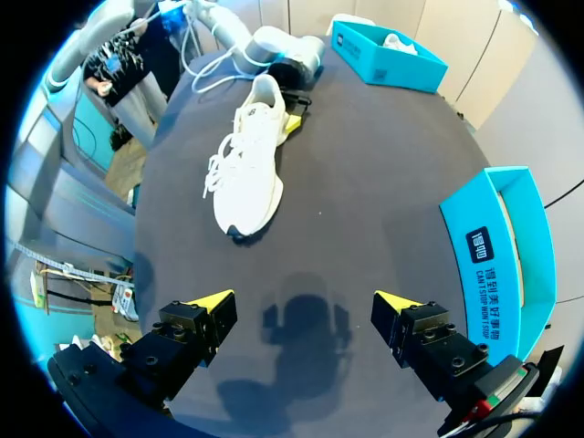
The 3D distance between the shoe at (251, 164) and the spot at (348, 176) comes to 171 millimeters.
From the lens, the shoe at (251, 164) is about 269 millimeters away.
The z-distance from the camera to the spot at (369, 355) is 240 millimeters.
In the comparison between the spot at (367, 78) and the spot at (248, 370), the closer to the camera is the spot at (248, 370).
Out of the spot at (348, 176) and the spot at (241, 124), the one further from the camera is the spot at (348, 176).
